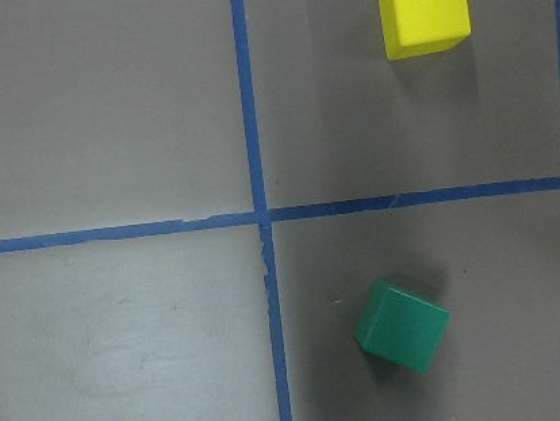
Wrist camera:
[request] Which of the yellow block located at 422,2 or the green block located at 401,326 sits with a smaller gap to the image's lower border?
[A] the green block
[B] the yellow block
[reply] [A] the green block
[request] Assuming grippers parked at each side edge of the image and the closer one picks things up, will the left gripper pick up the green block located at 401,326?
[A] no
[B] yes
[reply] [A] no
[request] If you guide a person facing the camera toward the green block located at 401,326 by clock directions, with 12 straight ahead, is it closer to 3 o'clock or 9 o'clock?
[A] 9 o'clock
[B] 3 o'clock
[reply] [A] 9 o'clock
